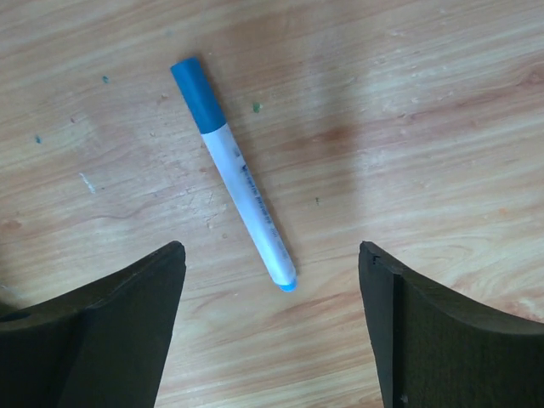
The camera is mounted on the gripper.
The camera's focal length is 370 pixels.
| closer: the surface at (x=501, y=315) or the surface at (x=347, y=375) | the surface at (x=501, y=315) |
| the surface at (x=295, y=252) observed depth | 19.6 cm |
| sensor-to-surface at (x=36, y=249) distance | 20.0 cm |
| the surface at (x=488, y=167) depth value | 17.2 cm |
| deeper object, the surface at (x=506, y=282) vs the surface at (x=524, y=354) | the surface at (x=506, y=282) |
